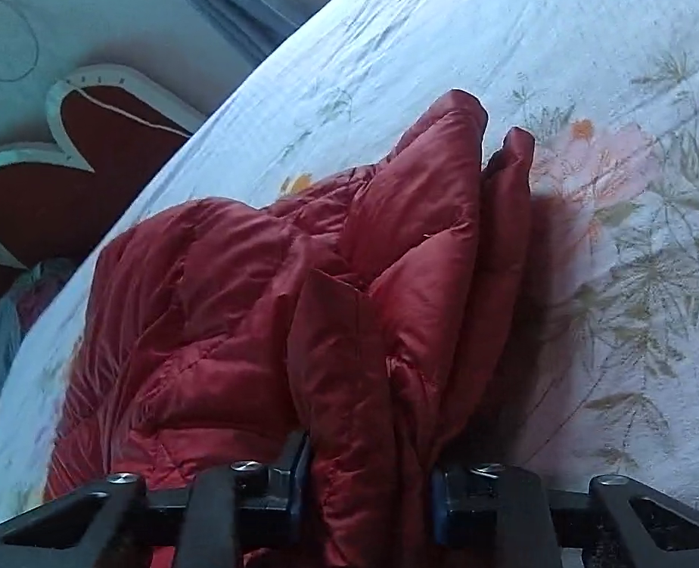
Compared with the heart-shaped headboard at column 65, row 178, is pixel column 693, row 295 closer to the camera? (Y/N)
Y
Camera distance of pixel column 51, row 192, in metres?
1.738
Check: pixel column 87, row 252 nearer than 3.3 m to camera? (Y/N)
Y
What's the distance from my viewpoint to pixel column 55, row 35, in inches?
53.4
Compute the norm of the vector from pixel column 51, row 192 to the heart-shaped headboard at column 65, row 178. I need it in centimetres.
9.8
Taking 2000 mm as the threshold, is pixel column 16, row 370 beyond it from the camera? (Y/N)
N
